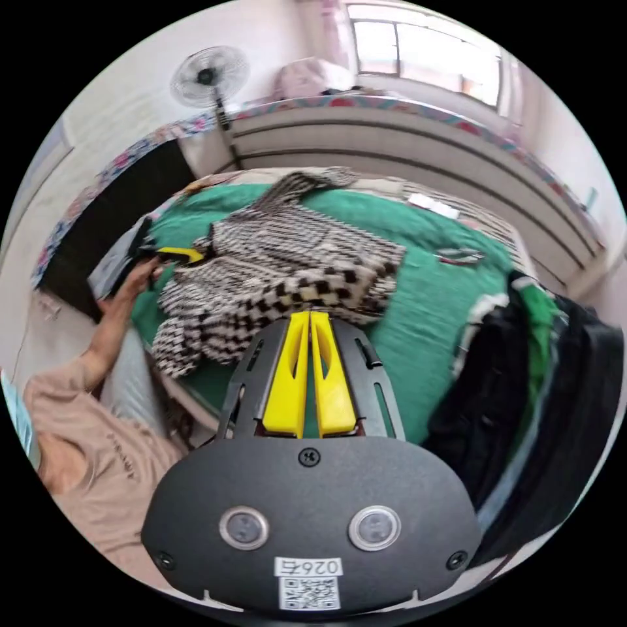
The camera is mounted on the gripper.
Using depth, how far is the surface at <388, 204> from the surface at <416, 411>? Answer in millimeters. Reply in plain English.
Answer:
The surface at <388, 204> and the surface at <416, 411> are 588 mm apart.
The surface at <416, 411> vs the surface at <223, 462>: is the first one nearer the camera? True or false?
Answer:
False.
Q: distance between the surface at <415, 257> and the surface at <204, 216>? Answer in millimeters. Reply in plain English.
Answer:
A string stretched from the surface at <415, 257> to the surface at <204, 216> would measure 836 mm.
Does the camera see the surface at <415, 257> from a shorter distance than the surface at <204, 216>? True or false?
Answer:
True.
